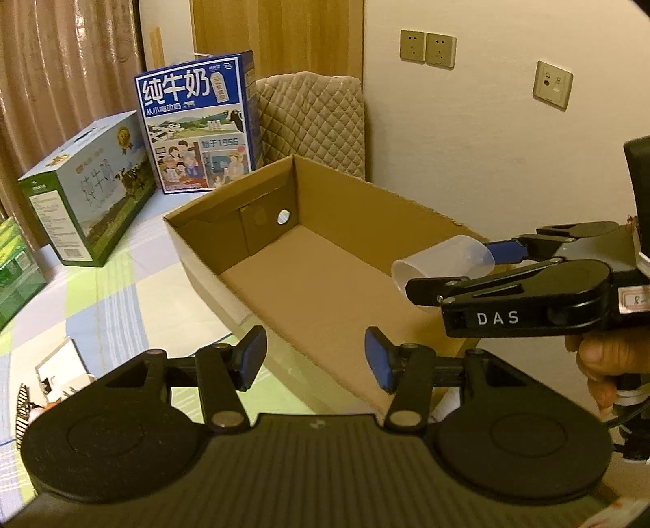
- What depth would a depth sensor at the camera report for the point at column 430, row 193? Use inches.
= 33.1
- Guess how far the point at column 243, row 273 is from the lens. Use inches.
= 17.0
- Give me the range from the camera to the point at column 427, row 209. Use inches.
= 12.5
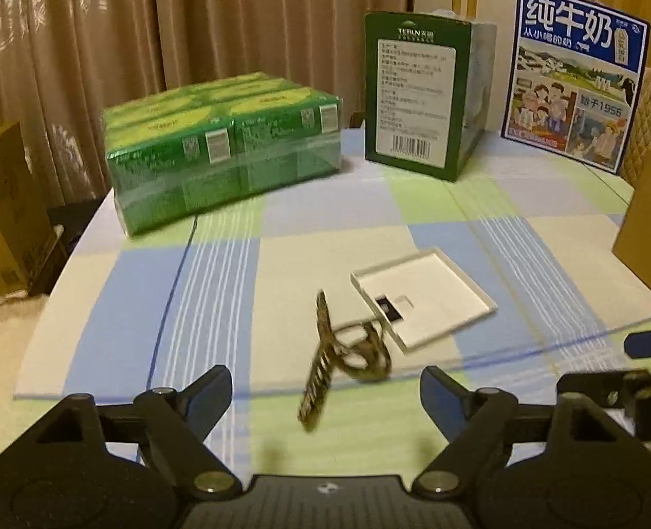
- What depth would a depth sensor at the camera report for the point at column 393, row 42? Use inches.
= 15.2
- Guess how far the point at column 427, row 194 is from the lens. Use inches.
= 17.0
- Give me the range from the camera to the point at column 354, row 71. Use inches.
= 49.4
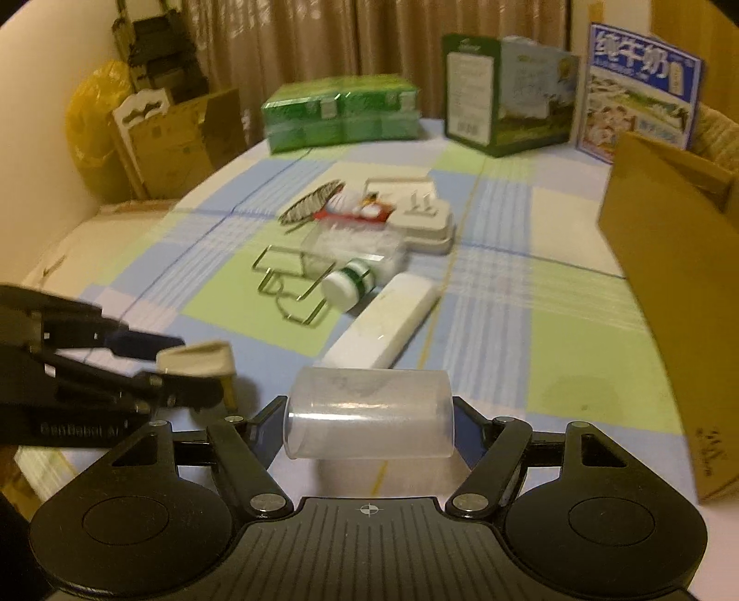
- What depth would a depth sensor at the camera report for the point at column 276, row 156? Use inches.
= 21.4
- Guess how far the point at column 377, row 162 is from the lens. Use inches.
= 19.2
- Give me the range from the camera to the point at column 647, row 473. Use inches.
= 2.1
